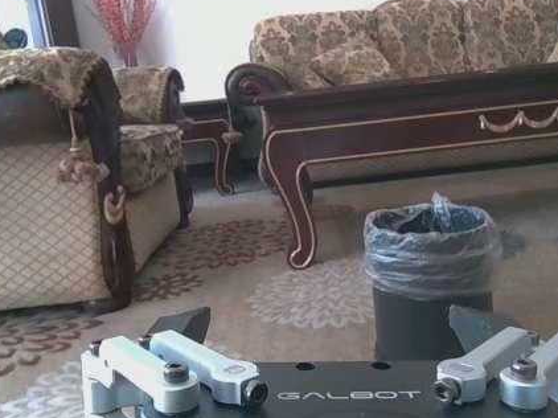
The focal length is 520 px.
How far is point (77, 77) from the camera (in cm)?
114.1
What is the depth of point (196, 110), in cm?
264.5
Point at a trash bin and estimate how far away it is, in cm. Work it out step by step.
Position in the image: (430, 253)
Opposite edges: (372, 279), (492, 274)
Apparent span = √((492 - 372)² + (279 - 274)²) = 120 px
Actual span ≈ 20.0 cm
Depth = focal length × actual span / apparent span = 520 × 20.0 / 120 = 86.7 cm
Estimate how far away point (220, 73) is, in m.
3.432
